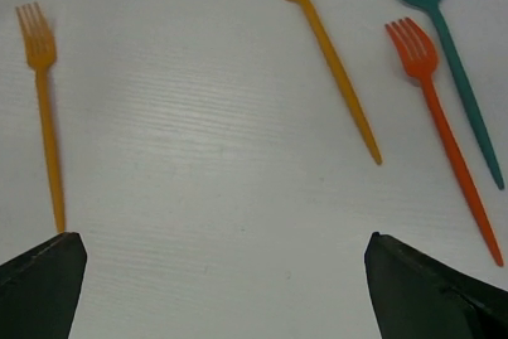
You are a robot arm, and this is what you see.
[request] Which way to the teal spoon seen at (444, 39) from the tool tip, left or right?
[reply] Right.
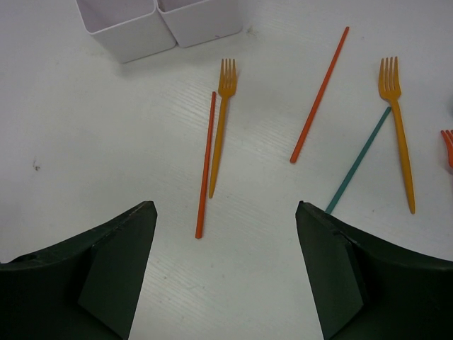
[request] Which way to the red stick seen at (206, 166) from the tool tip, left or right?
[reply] Left.
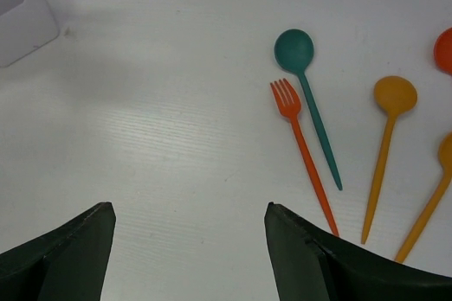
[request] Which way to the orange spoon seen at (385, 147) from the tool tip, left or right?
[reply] Right.
